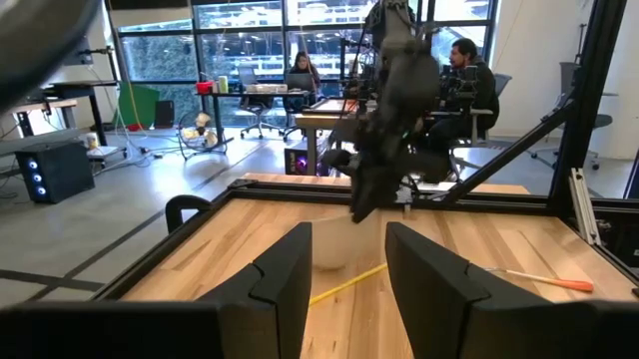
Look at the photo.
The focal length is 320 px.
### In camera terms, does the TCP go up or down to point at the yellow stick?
Down.

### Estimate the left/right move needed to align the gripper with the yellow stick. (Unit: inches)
Right: 1.9 in.

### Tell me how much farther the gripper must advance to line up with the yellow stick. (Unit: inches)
12.6 in.

